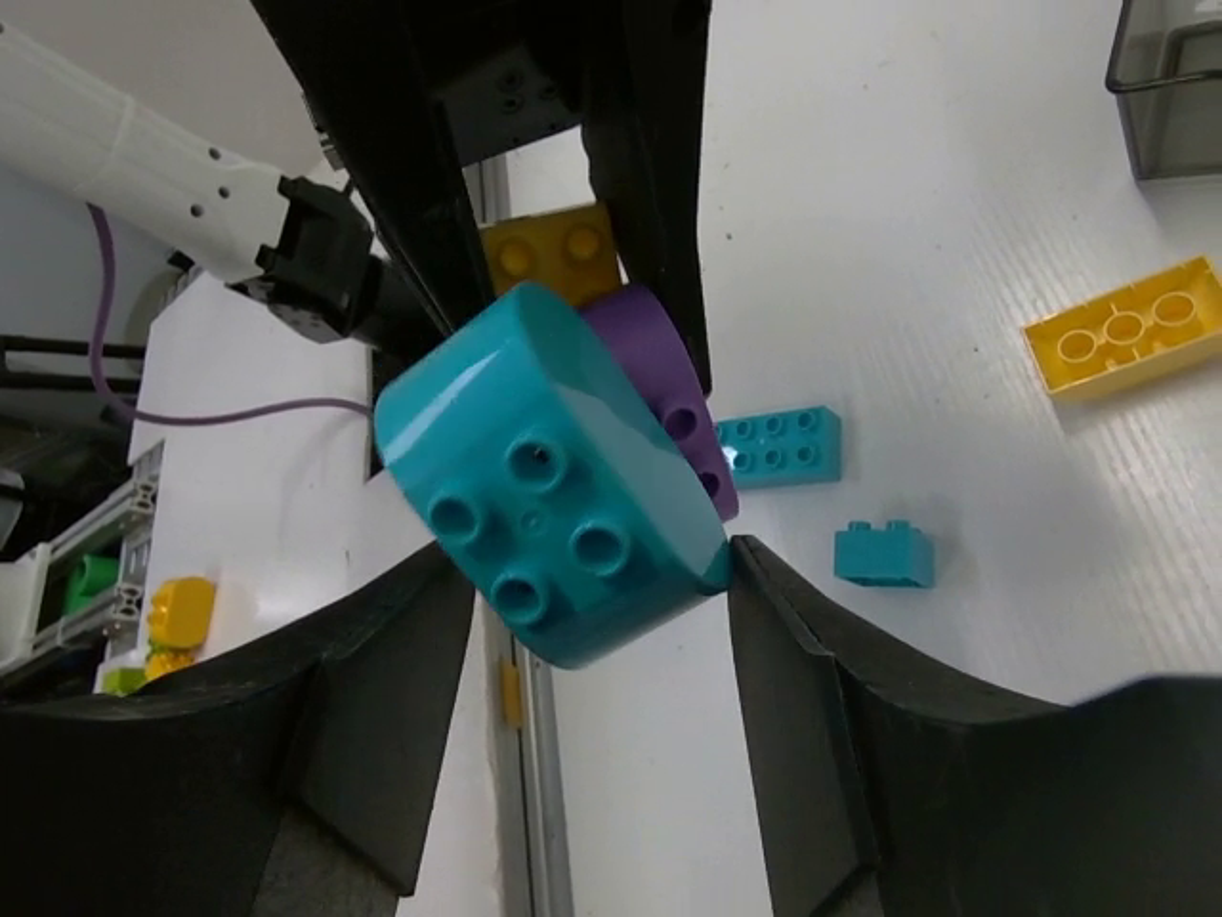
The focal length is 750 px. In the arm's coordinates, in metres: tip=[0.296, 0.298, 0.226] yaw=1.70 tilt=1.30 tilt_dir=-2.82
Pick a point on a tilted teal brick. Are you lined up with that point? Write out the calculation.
Tilted teal brick: at (545, 480)
Where the gripper would land if lowered straight down: (598, 549)
Offset right in the image ≈ 0.019 m, after correcting for the viewing angle (in raw pixels, the point is left of the landing spot)
Offset up in the image ≈ 0.001 m
Image right, in the arm's axes = (cos(yaw), sin(yaw)) = (cos(1.70), sin(1.70)) = (-0.129, 0.992)
Image up, in the arm's axes = (-sin(yaw), cos(yaw)) = (-0.992, -0.129)
Move = offset right × image right + offset up × image up = 0.019 × (-0.129, 0.992) + 0.001 × (-0.992, -0.129) = (-0.003, 0.019) m
Goal = tip + move = (0.296, 0.298) + (-0.003, 0.019) = (0.293, 0.317) m
Distance to move = √((-0.003)² + 0.019²) = 0.019 m
Lined up (within 0.02 m)? 0.019 < 0.02, so yes
